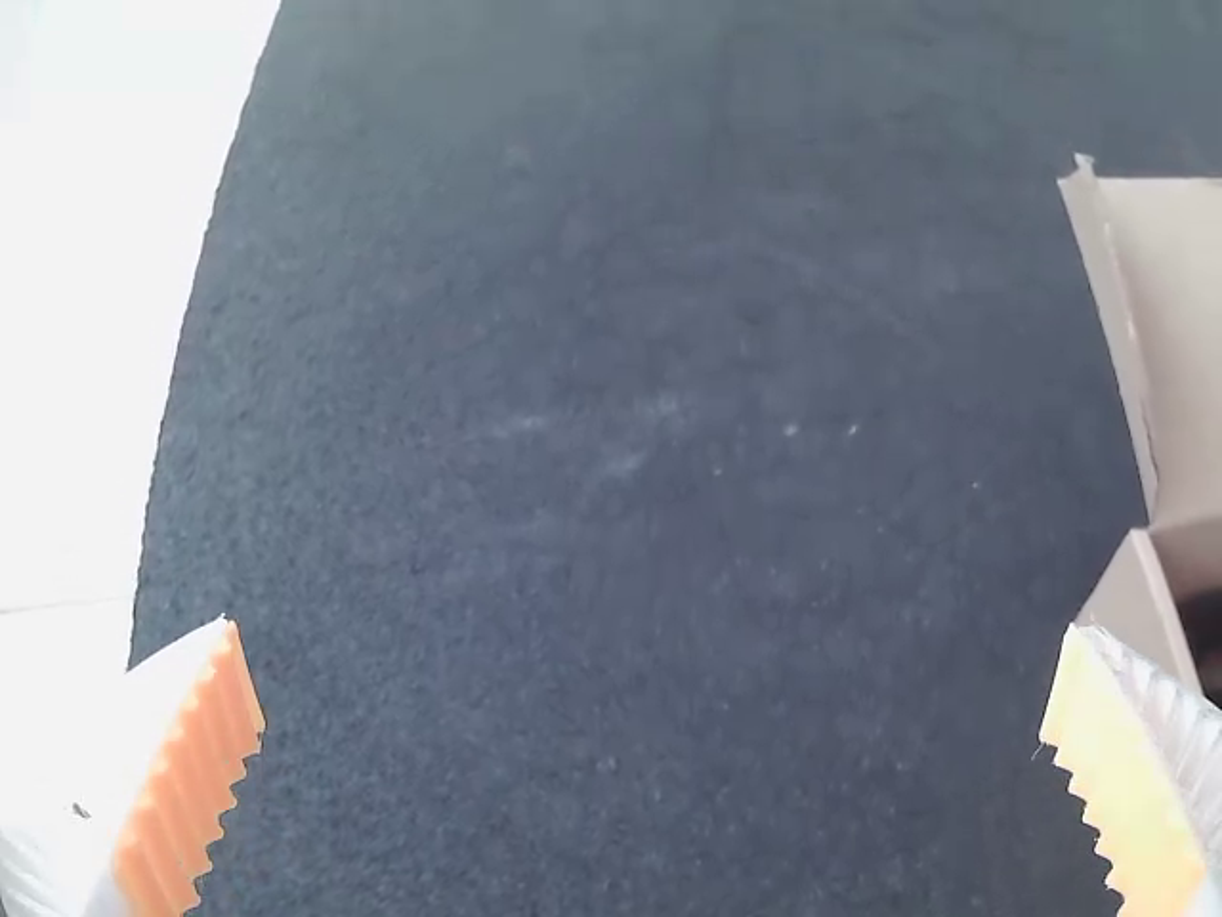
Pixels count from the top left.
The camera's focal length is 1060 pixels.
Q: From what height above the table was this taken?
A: 355 mm
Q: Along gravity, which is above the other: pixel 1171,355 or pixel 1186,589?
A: pixel 1171,355
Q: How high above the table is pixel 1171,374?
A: 107 mm
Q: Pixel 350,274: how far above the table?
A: 0 mm
